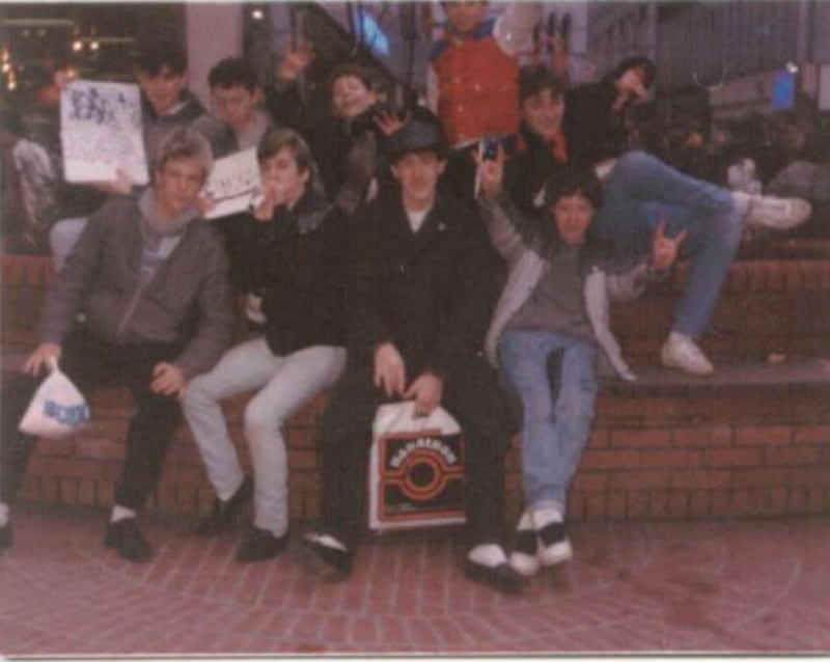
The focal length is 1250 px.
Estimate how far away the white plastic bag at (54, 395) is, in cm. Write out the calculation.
Edge pixels: (57, 363), (20, 431)
Real size ≈ 27.6 cm
Size in pixels = √((57 − 20)² + (431 − 363)²) = 77 px
Distance = focal length × real size / size in pixels = 1250 × 27.6 / 77 = 448.1 cm
